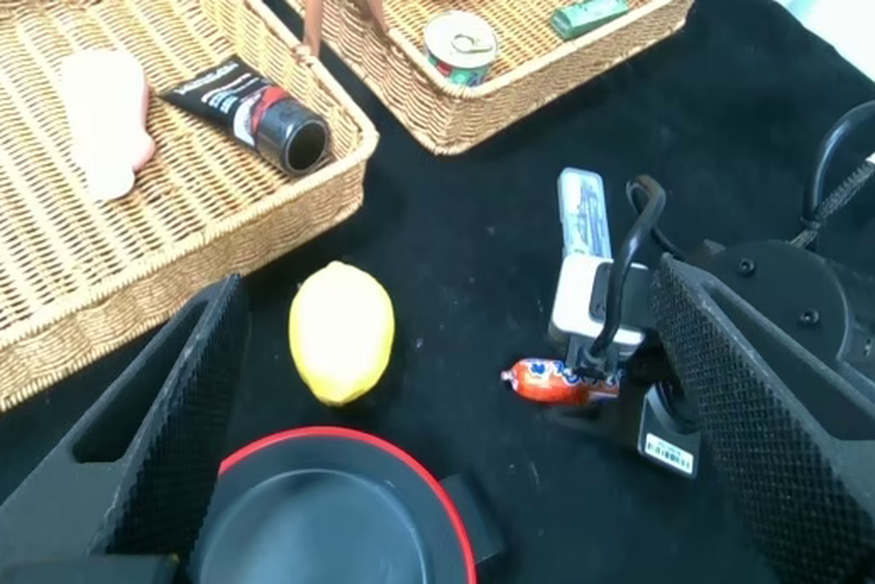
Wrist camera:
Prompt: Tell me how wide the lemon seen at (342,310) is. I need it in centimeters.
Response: about 6.1 cm

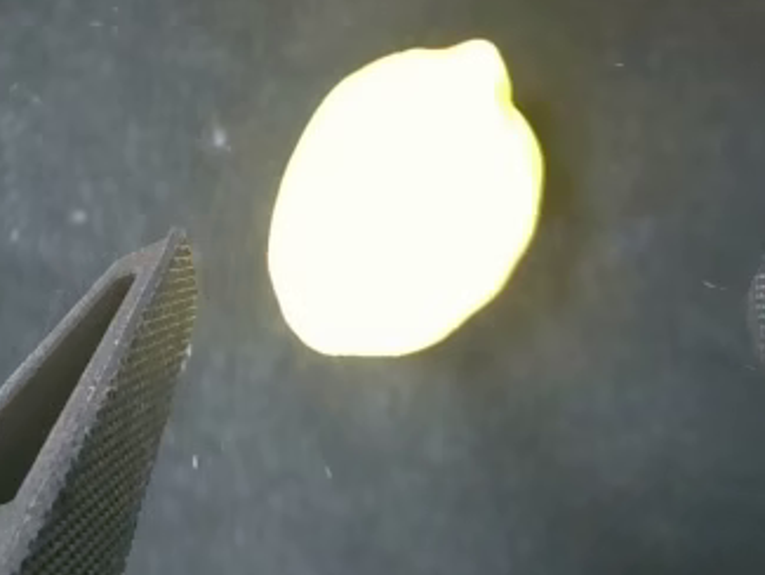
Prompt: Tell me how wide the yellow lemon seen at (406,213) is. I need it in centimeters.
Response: about 7.5 cm

